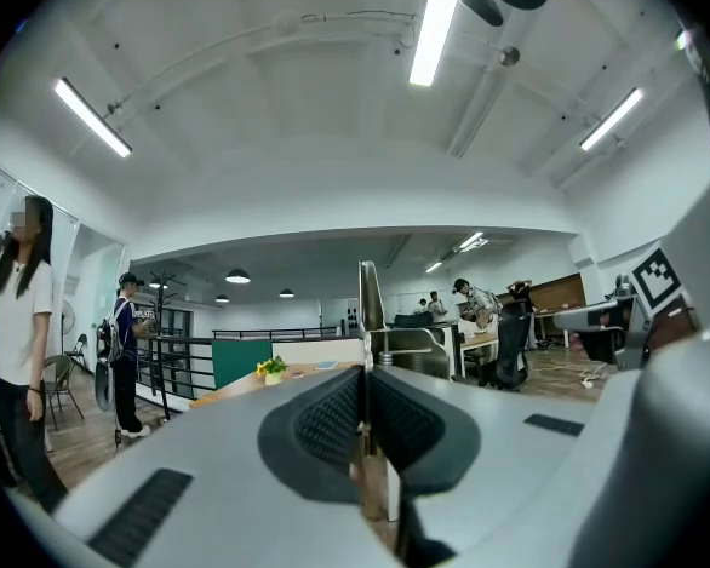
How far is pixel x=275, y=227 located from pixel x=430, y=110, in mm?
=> 2542 mm.
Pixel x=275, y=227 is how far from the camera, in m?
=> 1.948 m.
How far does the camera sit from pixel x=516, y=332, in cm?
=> 133.7 cm.
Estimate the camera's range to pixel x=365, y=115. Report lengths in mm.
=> 1879 mm.
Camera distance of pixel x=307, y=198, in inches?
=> 80.3 in.
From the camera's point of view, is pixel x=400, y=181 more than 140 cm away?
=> Yes.
